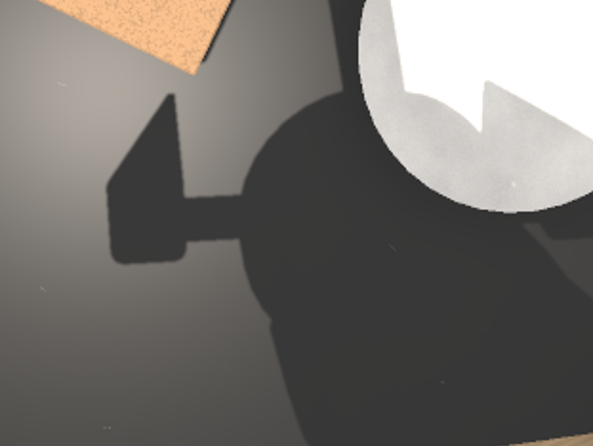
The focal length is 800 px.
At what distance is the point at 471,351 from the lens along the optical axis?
390 mm

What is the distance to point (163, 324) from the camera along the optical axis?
14.34 inches

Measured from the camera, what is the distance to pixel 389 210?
14.49 inches

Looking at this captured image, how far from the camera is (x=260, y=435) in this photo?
38.4 cm

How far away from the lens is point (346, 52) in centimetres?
34.8

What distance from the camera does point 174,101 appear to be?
34.2 cm

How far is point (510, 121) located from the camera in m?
0.363

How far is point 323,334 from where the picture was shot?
377 millimetres
